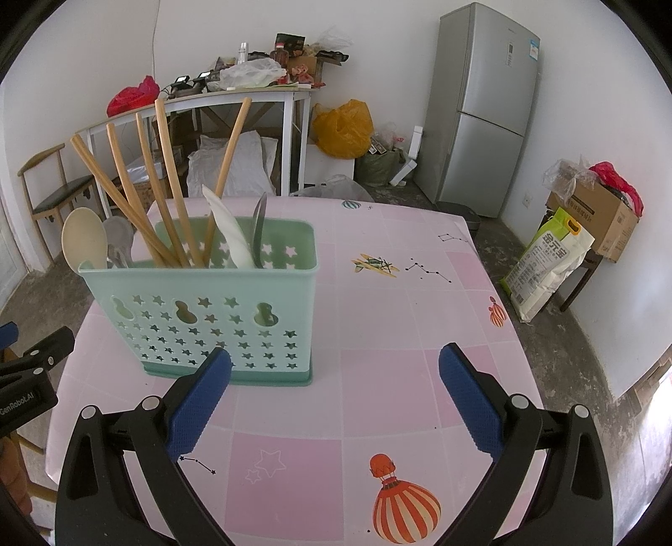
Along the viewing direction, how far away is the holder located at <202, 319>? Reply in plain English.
The estimated depth of the holder located at <202, 319> from the camera is 16 cm.
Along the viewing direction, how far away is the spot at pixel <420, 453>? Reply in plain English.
The estimated depth of the spot at pixel <420, 453> from the camera is 19 cm.
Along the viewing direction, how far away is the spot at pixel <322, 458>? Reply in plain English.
The estimated depth of the spot at pixel <322, 458> from the camera is 18 cm.
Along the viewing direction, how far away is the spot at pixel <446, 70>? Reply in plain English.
The estimated depth of the spot at pixel <446, 70> from the camera is 128 cm.
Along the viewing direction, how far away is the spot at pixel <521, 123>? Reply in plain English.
The estimated depth of the spot at pixel <521, 123> from the camera is 121 cm.
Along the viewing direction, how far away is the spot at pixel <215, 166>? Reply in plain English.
The estimated depth of the spot at pixel <215, 166> from the camera is 127 cm.
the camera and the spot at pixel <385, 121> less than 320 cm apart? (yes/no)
yes
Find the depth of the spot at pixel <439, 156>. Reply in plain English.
From the lens, the spot at pixel <439, 156> is about 160 cm away.
